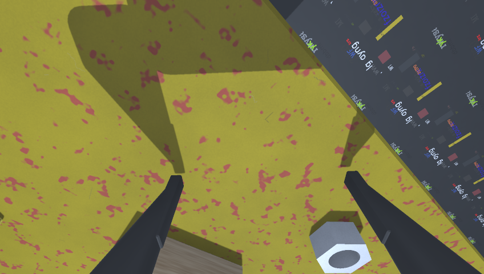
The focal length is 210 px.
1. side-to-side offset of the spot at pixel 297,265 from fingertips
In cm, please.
Right 3.3cm.
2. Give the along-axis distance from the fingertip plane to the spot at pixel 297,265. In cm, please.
Approx. 0.7cm.
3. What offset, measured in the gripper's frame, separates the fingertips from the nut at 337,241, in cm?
Right 4.8cm, down 4.4cm, back 0.8cm.
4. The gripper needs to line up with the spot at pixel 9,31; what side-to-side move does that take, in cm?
Left 10.8cm.
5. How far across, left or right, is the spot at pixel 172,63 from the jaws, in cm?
Left 4.3cm.
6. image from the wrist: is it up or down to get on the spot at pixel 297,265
Down.
